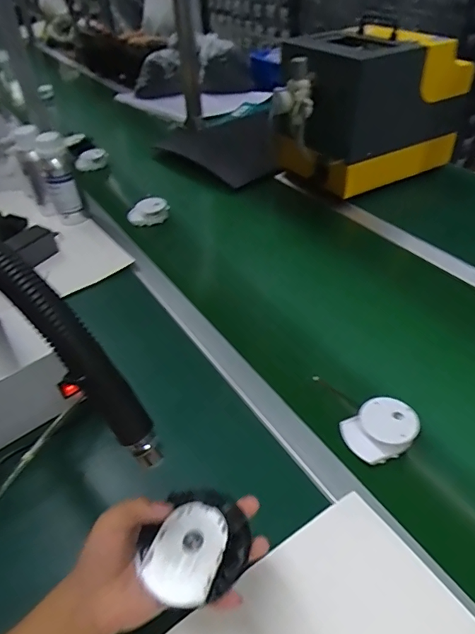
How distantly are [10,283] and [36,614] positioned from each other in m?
0.65

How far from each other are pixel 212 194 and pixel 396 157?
0.63 metres

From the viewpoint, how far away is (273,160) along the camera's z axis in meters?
1.09

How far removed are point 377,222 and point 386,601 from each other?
71.5 cm

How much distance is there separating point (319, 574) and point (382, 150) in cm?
81.3

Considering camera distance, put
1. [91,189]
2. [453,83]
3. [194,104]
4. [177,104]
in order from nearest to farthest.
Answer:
[453,83] < [91,189] < [194,104] < [177,104]

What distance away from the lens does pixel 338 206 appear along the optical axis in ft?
3.23

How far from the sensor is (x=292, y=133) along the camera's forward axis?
974 mm

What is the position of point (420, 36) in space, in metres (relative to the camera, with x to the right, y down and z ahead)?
(0.363, -0.556, 0.903)

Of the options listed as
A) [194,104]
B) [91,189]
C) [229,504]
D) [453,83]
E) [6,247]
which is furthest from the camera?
[194,104]

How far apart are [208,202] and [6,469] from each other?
109.9 centimetres

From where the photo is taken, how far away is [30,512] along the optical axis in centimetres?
54.4

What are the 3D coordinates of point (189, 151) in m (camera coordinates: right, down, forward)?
(-0.147, -0.502, 1.379)

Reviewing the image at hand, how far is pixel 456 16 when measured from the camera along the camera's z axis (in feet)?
6.22

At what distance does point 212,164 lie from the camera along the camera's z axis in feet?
4.64

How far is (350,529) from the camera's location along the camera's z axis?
1.560ft

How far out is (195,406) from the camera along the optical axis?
2.513 ft

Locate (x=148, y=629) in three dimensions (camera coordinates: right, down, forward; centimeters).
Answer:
(-8.1, 28.4, 41.2)

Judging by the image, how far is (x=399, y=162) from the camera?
0.98 meters

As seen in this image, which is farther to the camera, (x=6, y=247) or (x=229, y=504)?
(x=6, y=247)

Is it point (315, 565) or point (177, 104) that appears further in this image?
point (177, 104)

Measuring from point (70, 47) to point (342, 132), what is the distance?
1853 mm

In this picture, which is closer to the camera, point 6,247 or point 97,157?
point 6,247
